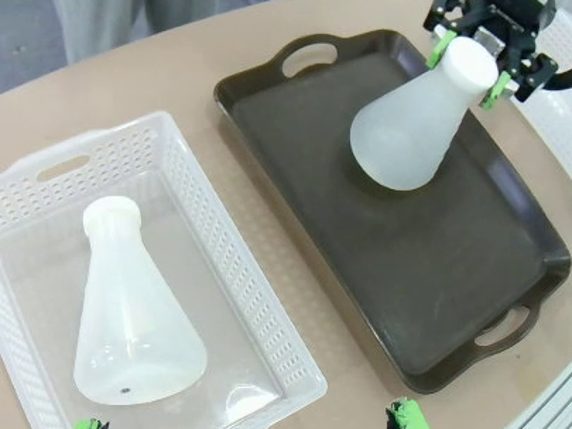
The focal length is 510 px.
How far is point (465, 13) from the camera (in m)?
0.391
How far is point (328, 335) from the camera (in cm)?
47.7
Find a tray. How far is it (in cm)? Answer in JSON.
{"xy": [17, 222], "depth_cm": 46.5}
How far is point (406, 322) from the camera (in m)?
0.486
